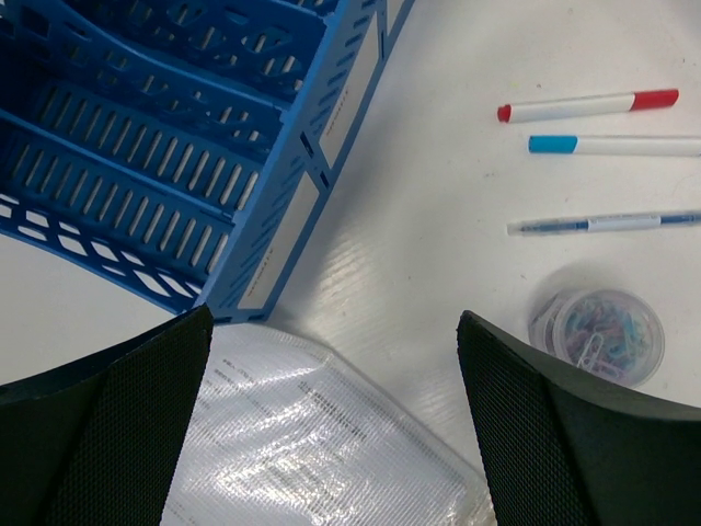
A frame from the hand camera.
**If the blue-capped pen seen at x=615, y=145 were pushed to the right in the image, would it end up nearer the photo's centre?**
no

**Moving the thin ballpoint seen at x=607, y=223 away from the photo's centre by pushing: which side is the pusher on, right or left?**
left

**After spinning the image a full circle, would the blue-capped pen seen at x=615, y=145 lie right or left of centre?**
right

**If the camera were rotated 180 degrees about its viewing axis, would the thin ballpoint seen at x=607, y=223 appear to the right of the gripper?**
no

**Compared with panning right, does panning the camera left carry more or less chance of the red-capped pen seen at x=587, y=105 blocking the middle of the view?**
less

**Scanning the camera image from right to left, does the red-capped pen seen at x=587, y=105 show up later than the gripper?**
no

